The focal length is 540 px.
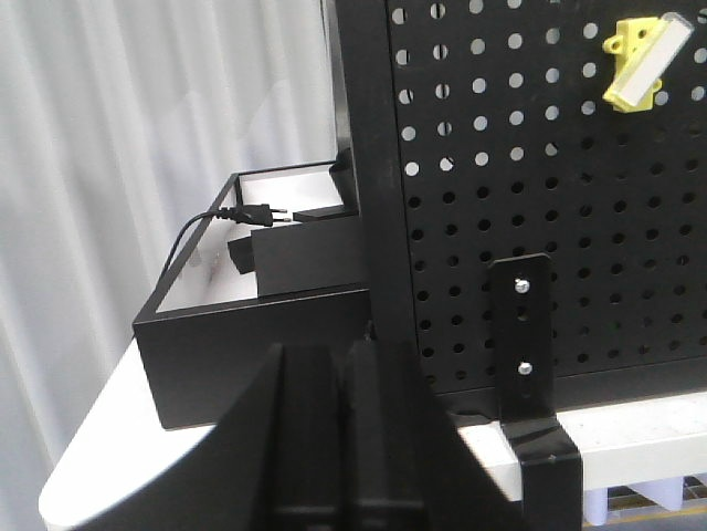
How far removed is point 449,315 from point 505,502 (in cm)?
20.9

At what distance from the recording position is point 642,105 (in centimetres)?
23.6

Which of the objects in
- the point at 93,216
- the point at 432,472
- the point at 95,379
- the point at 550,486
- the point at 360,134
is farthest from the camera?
the point at 95,379

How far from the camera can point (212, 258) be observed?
0.48 metres

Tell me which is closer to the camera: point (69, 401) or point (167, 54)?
point (167, 54)

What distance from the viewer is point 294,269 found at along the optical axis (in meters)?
0.31

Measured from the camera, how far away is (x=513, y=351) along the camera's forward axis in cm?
27.8

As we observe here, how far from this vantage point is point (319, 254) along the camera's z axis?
1.040 feet

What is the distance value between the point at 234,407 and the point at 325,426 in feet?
0.05

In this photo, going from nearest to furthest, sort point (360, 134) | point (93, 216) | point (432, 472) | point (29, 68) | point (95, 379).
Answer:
point (432, 472) → point (360, 134) → point (29, 68) → point (93, 216) → point (95, 379)

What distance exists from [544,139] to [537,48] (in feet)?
0.13

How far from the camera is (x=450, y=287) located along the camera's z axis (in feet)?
0.88

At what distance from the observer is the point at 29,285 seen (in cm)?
104.7

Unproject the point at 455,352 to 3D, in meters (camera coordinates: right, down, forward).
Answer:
(0.059, 0.057, 0.284)

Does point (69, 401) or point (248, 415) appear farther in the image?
point (69, 401)

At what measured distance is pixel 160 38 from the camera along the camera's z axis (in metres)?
0.93

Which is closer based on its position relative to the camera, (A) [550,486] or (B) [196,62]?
(A) [550,486]

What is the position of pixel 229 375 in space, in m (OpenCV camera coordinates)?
(-0.065, 0.077, 0.314)

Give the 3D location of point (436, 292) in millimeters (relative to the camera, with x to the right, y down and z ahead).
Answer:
(47, 25, 270)

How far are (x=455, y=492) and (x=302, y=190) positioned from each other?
63.6cm

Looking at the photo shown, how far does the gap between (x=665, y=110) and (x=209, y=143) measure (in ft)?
2.77

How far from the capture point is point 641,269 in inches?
10.63

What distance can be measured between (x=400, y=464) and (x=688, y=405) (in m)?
0.28
